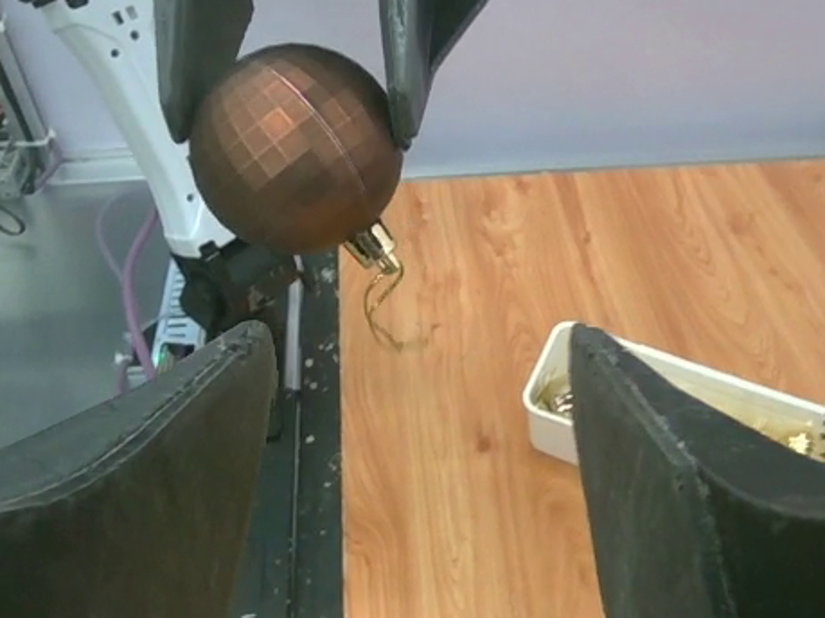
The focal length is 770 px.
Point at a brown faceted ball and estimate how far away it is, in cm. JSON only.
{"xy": [297, 160], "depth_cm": 15.5}
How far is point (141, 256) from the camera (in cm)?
78.3
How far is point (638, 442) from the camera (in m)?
0.094
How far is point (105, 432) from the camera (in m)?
0.092
